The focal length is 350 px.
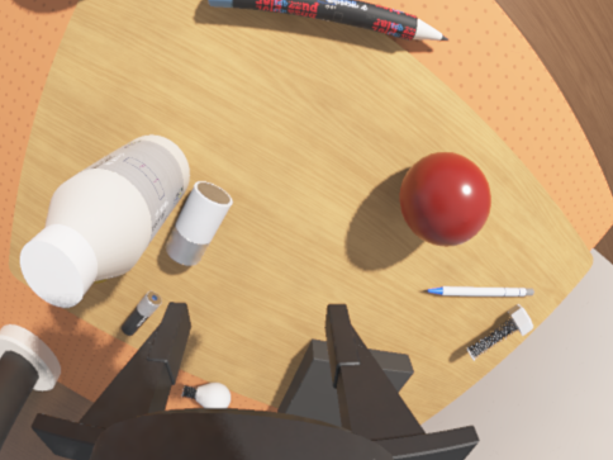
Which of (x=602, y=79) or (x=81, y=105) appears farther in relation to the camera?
(x=602, y=79)

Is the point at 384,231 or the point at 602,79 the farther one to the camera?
the point at 602,79

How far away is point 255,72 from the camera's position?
18.8 cm

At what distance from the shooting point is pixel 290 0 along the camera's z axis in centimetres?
15.7

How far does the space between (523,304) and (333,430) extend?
31.1 cm

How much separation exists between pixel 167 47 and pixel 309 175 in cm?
12.0

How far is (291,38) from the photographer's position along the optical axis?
0.180 metres

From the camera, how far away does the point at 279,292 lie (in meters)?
0.259

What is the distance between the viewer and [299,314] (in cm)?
27.0

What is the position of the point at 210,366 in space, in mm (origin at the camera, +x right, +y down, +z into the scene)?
(-87, 127, 296)

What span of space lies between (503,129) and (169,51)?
0.738 feet

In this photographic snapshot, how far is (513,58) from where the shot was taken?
18.8 centimetres

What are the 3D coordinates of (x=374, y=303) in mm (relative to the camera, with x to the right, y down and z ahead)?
(54, 58, 269)

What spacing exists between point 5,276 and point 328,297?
30.7cm

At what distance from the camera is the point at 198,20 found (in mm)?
171

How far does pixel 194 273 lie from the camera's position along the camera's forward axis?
24.8cm
